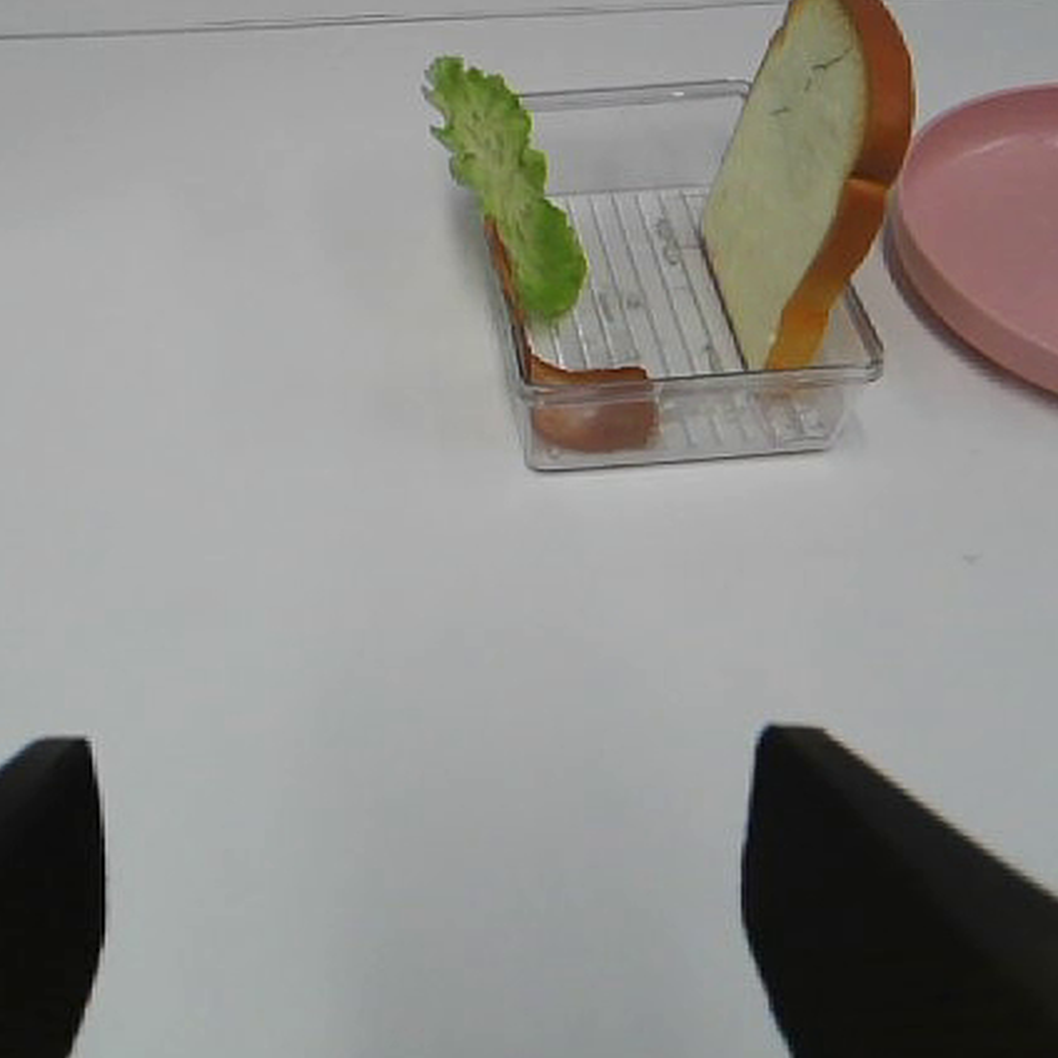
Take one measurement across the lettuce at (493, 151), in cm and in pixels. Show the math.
True size ~ 11.7 cm
Opposite edges: (451, 57), (564, 311)
Apparent size = sqrt((564 - 451)**2 + (311 - 57)**2) = 278 px
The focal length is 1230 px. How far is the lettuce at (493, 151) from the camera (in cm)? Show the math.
Distance from the camera = focal length * true size / apparent size = 1230 * 11.7 / 278 = 51.8 cm
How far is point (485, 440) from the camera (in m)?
0.485
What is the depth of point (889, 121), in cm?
41.4
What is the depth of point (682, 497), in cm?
46.6
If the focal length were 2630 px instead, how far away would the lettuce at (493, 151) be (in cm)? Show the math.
Distance from the camera = focal length * true size / apparent size = 2630 * 11.7 / 278 = 110.7 cm
